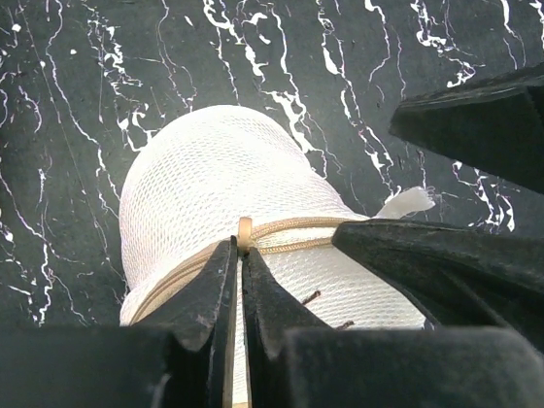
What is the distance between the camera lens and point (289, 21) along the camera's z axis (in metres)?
0.383

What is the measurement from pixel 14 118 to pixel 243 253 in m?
0.287

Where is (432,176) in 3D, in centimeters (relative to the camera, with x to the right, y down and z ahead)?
(15.3, -2.7, 41.1)

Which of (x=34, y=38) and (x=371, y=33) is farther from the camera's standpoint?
(x=371, y=33)

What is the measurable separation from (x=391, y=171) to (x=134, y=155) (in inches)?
9.21

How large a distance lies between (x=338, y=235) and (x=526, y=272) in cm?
5.6

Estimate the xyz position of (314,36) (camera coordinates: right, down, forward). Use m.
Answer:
(0.038, -0.154, 0.388)

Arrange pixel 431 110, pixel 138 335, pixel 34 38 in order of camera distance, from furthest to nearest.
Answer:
pixel 34 38 > pixel 431 110 > pixel 138 335

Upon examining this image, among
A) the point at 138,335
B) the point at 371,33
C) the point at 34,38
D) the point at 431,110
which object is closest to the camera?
the point at 138,335

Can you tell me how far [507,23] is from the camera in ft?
1.424

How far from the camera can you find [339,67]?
393 mm

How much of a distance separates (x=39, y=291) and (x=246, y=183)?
235mm

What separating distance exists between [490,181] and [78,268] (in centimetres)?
39.1

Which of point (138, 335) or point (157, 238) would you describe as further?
point (157, 238)

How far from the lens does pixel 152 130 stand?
35.3 cm

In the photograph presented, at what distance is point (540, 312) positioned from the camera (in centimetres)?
9.7

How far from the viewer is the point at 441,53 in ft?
1.367

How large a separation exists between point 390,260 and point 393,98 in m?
0.311

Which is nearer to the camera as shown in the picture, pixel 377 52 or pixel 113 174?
pixel 113 174

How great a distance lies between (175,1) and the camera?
36.0 centimetres

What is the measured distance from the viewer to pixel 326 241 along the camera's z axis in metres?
0.185

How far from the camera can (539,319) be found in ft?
0.324

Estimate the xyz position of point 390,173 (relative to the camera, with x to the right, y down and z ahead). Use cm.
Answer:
(11.0, -2.9, 40.1)
